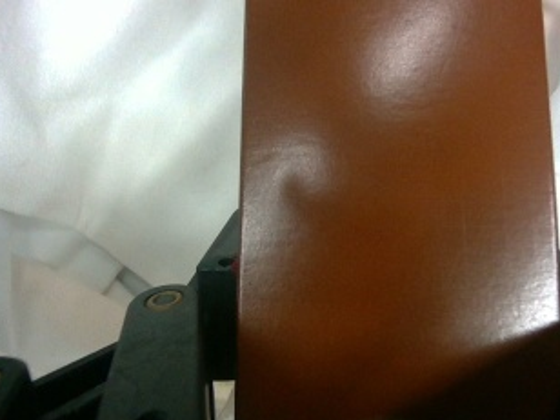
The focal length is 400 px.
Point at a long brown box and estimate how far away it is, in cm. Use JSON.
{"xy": [400, 331], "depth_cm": 6.9}
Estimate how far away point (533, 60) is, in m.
0.075
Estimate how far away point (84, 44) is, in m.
0.149
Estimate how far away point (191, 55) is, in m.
0.180
